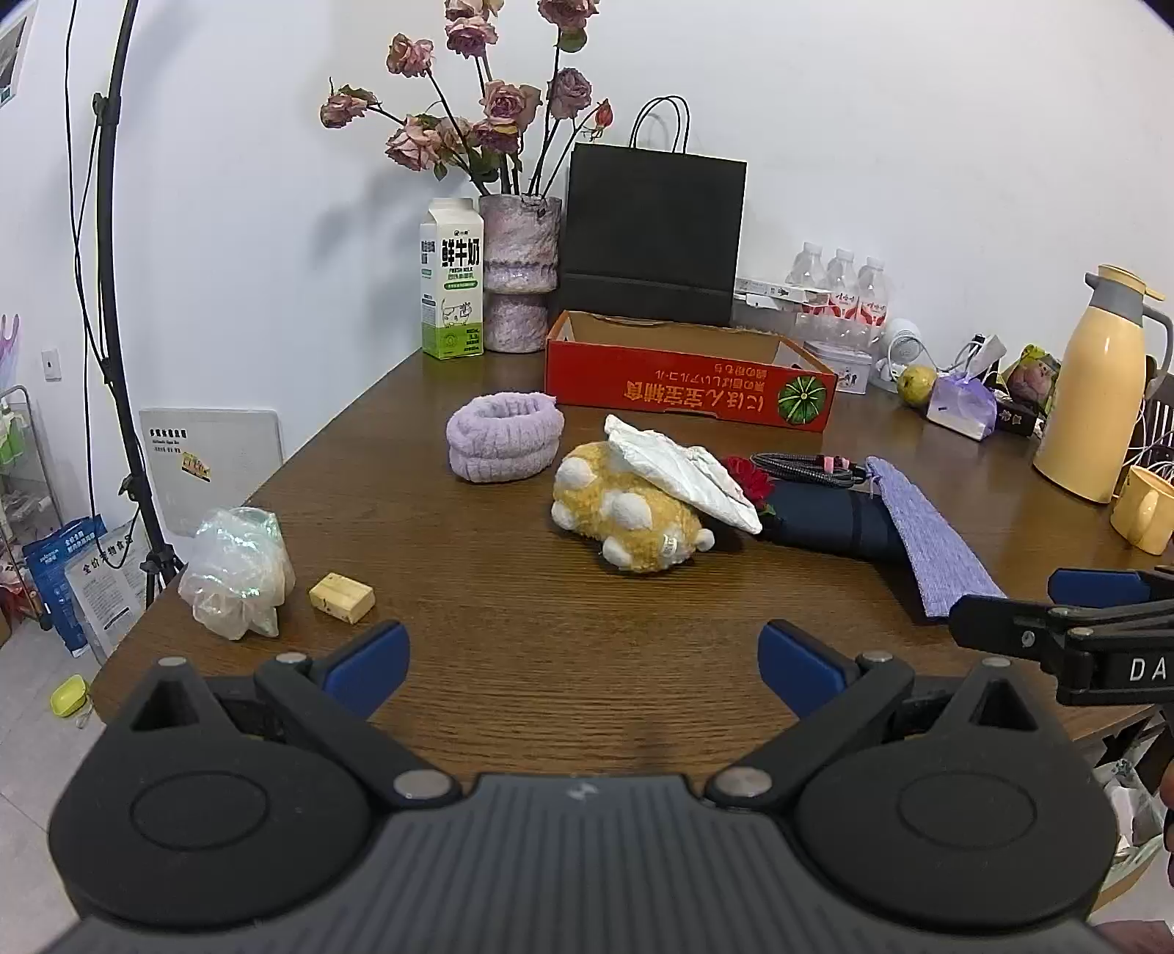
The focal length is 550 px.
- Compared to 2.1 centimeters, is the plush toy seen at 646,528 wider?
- yes
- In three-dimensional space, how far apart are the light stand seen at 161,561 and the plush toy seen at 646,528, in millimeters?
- 821 millimeters
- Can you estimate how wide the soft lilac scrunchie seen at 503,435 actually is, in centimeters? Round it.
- 9 centimeters
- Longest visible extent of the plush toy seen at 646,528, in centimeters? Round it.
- 9 centimeters
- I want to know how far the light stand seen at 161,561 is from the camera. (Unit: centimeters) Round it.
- 68 centimeters
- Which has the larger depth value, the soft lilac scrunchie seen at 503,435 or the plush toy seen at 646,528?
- the soft lilac scrunchie
